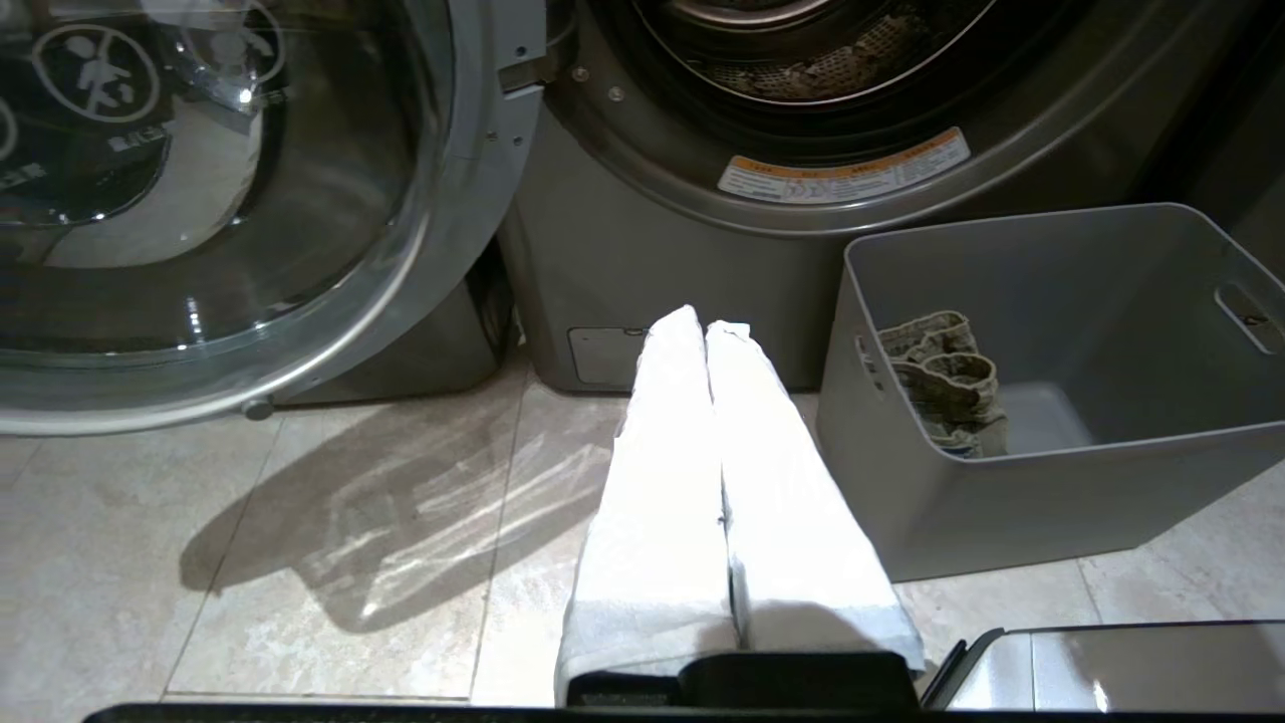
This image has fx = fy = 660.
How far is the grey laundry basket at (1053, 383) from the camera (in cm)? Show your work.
Actual size ≈ 36.3 cm
Edges: (1033, 215), (1075, 555)
Apparent size = √((1075 - 1033)² + (555 - 215)²) = 343 px
Depth = focal length · actual size / apparent size = 660 · 36.3 / 343 = 69.8 cm
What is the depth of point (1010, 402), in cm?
86.2
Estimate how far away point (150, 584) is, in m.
0.77
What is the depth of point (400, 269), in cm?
52.5
